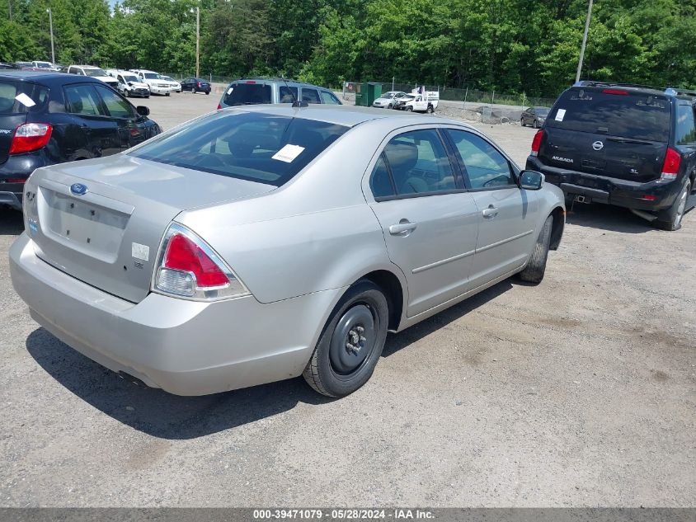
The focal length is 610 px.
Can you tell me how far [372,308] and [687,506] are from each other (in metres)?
1.94

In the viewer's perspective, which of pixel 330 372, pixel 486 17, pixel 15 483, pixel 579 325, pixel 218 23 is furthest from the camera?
pixel 218 23

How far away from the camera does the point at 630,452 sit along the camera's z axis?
3.42 m

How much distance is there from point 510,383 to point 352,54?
205 feet

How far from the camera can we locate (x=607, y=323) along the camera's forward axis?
538cm

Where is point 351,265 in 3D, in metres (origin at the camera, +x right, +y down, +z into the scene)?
(0.02, 0.03, 3.37)

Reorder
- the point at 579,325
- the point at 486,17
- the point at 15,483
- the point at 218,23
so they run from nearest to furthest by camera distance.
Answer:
the point at 15,483, the point at 579,325, the point at 486,17, the point at 218,23

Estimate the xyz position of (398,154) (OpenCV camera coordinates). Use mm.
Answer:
(334, -700, 4012)

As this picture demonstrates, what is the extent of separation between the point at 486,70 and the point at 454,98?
931 cm

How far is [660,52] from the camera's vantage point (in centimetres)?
4495

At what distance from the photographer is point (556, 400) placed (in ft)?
12.9

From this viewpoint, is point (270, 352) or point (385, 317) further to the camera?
point (385, 317)

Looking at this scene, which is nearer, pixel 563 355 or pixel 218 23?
pixel 563 355

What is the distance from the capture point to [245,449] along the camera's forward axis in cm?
317

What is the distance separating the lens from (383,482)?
3.00 metres

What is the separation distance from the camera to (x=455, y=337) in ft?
15.7

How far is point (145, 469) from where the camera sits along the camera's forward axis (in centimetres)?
295

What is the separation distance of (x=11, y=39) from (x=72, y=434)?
9230cm

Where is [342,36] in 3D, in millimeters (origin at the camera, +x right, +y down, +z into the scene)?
(-554, -23256, 63219)

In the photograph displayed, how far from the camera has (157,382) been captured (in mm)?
2913

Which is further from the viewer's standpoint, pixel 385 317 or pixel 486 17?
pixel 486 17

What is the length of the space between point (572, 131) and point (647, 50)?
44261mm

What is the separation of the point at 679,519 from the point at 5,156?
6.40 meters
